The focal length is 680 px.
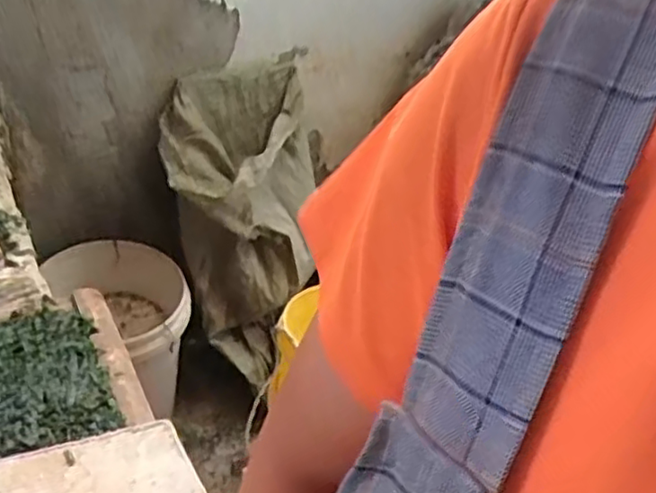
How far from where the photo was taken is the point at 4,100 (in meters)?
1.15

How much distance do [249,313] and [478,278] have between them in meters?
1.31

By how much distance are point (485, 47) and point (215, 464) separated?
4.628ft

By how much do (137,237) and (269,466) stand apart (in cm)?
124.3

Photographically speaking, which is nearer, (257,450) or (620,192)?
(620,192)

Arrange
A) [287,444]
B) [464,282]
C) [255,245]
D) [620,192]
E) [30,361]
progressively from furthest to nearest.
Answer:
[255,245], [30,361], [287,444], [464,282], [620,192]

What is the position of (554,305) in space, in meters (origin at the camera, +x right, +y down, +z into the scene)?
(0.067, 0.017, 0.202)

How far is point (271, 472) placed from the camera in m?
0.35

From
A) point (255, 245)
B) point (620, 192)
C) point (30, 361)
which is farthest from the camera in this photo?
point (255, 245)

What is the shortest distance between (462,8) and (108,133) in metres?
0.87

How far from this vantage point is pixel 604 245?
195 mm

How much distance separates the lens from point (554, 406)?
0.656 feet

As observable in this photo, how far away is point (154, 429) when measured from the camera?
2.056ft

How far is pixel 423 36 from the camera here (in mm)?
1634

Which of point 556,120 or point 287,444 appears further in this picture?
point 287,444

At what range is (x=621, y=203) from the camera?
193 mm

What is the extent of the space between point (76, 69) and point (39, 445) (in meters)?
0.87

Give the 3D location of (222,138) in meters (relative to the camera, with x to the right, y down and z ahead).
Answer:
(-0.233, -0.237, 1.500)

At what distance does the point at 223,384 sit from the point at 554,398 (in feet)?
4.66

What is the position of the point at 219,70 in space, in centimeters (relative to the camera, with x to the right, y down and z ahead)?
(-23.2, -37.7, 146.1)

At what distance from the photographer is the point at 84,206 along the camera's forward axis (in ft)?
4.57

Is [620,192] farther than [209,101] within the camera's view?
No

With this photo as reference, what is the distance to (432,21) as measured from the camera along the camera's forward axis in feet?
5.32
